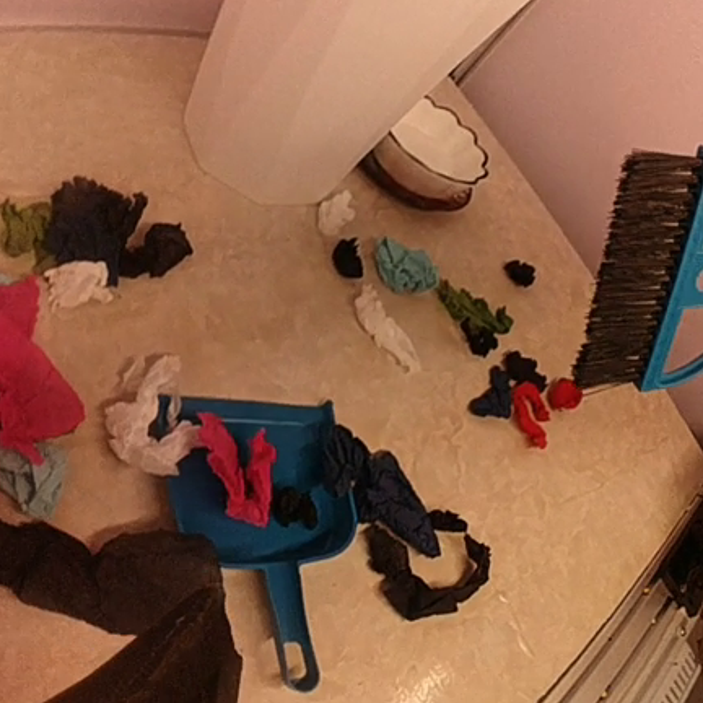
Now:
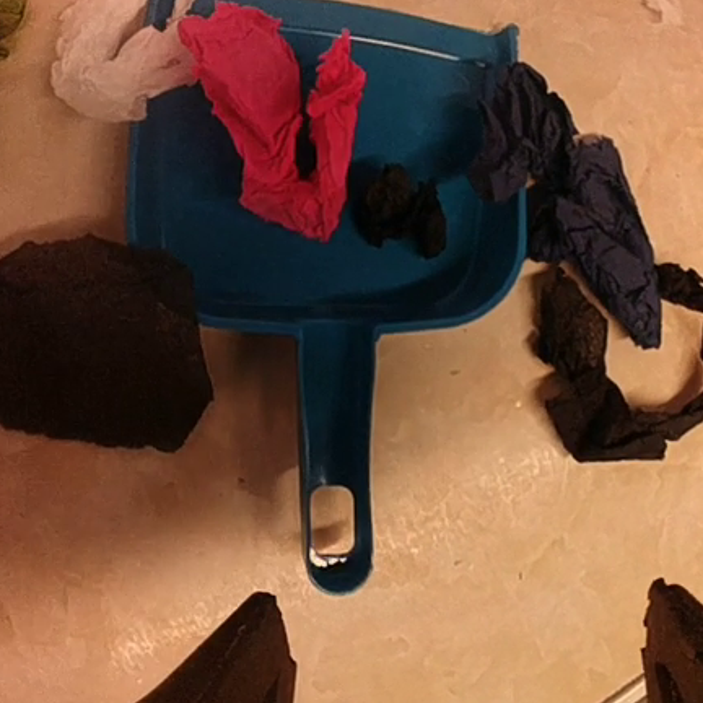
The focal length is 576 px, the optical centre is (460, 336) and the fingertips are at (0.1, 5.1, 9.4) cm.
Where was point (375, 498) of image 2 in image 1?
[314, 648]
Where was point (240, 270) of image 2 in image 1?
[226, 544]
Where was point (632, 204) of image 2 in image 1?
[407, 484]
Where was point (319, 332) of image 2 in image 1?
[274, 567]
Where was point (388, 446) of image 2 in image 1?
[310, 624]
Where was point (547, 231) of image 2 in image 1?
[365, 507]
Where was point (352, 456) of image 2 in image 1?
[299, 627]
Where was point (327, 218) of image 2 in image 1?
[265, 516]
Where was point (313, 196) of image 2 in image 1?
[257, 506]
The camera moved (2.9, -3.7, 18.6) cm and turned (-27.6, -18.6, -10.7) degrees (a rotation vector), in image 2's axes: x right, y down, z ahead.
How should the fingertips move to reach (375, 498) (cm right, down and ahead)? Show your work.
Match in image 1: (314, 648)
Lens distortion: too large to triangulate
Depth ≈ 17.5 cm
Right of the camera ≈ -2.7 cm
Down from the camera ≈ 5.1 cm
From the fingertips = (right, down, depth) - fingertips = (-2.7, 5.1, 17.5) - (0.1, 5.1, 9.4) = (-2.8, 0.0, 8.1) cm
Would closing now pinch that exact spot? no
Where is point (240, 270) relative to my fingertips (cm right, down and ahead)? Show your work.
Match in image 1: (226, 544)
Lens distortion: too large to triangulate
Depth ≈ 15.5 cm
Right of the camera ≈ -6.3 cm
Down from the camera ≈ -1.9 cm
From the fingertips = (right, down, depth) - fingertips = (-6.3, -1.9, 15.5) - (0.1, 5.1, 9.4) = (-6.4, -7.0, 6.1) cm
Would closing now pinch that exact spot? no
